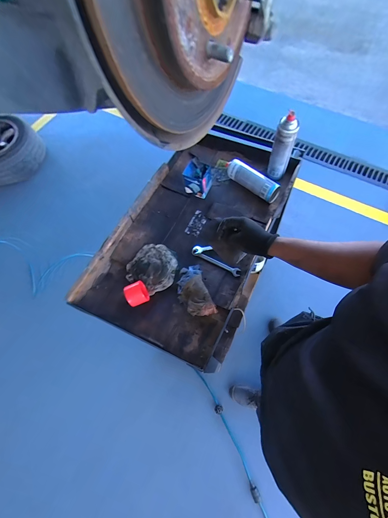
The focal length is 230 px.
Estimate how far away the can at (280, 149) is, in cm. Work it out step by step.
Edges: (293, 111), (272, 180)
Physical span ≈ 24.2 cm
Span in the image = √((293 − 272)² + (180 − 111)²) = 72 px
Distance from the camera = focal length × physical span / span in the image = 230 × 24.2 / 72 = 77.3 cm
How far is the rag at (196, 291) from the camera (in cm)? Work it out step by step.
Edges: (183, 267), (204, 316)
Physical span ≈ 16.1 cm
Span in the image = √((204 − 183)² + (316 − 267)²) = 53 px
Distance from the camera = focal length × physical span / span in the image = 230 × 16.1 / 53 = 69.9 cm
